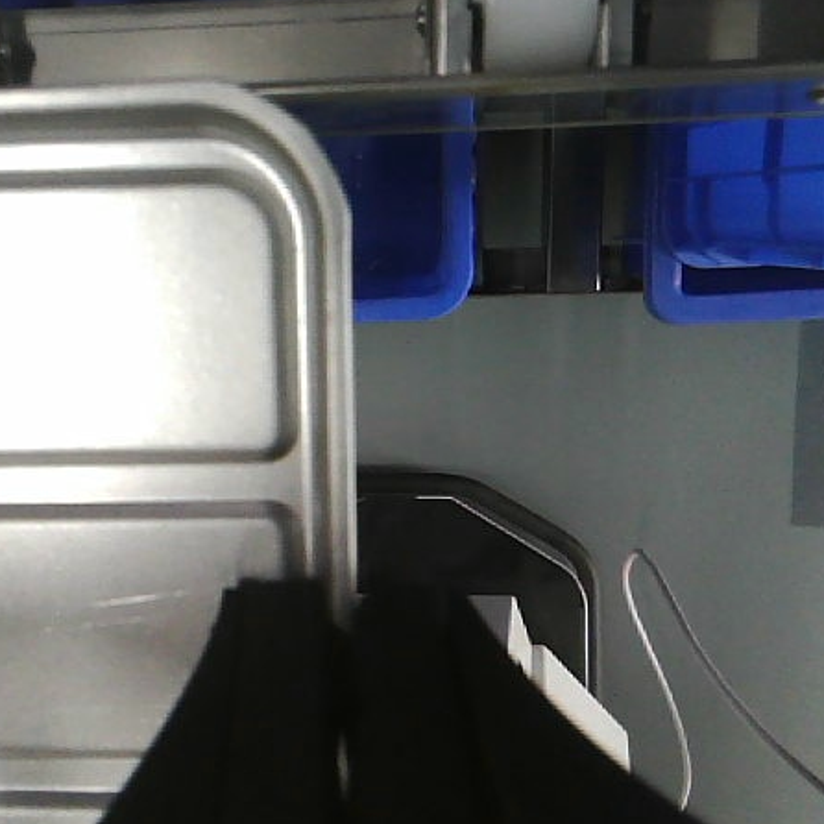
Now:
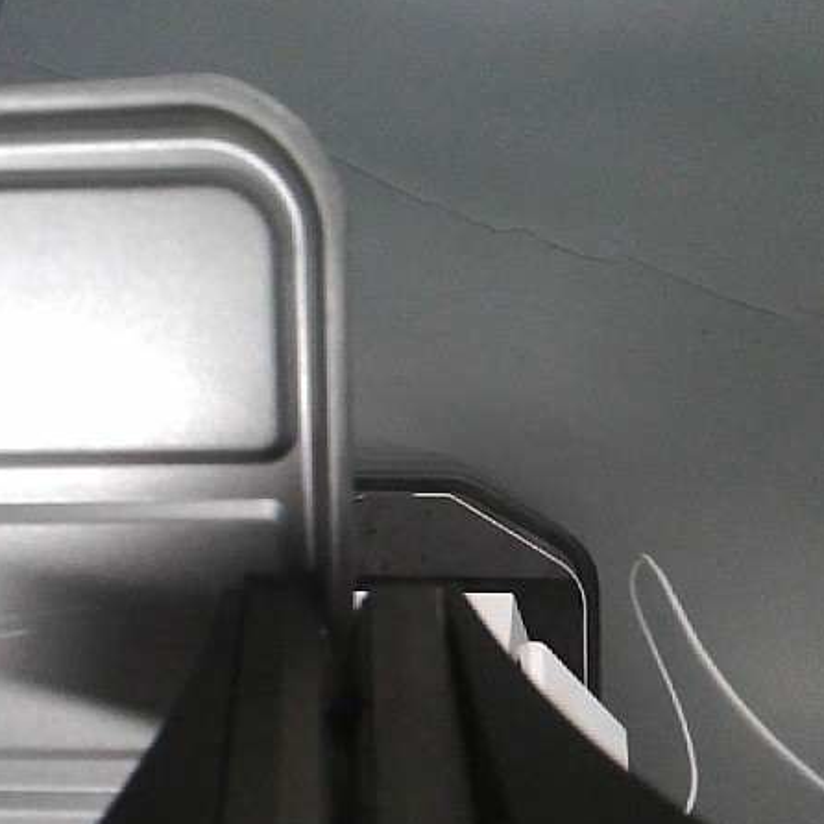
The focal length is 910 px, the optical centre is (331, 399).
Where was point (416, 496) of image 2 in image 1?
[418, 498]
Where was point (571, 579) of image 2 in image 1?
[572, 580]
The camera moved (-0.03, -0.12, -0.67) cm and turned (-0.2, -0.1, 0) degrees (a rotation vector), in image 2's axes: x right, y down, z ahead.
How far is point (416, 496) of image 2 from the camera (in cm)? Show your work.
Match in image 1: (418, 498)
Lens distortion: small
With the camera's turn undone = (418, 498) rotated by (0.2, 0.1, 0) degrees = (420, 495)
Disparity in x = 420 - 416 = 4 px, too small to triangulate
Depth by eye ~ 89.7 cm
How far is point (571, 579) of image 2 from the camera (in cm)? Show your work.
Match in image 1: (572, 580)
Lens distortion: small
With the camera's turn undone = (572, 580) rotated by (0.2, 0.1, 0) degrees = (574, 577)
Disparity in x = 574 - 571 = 3 px, too small to triangulate
Depth by eye ~ 86.8 cm
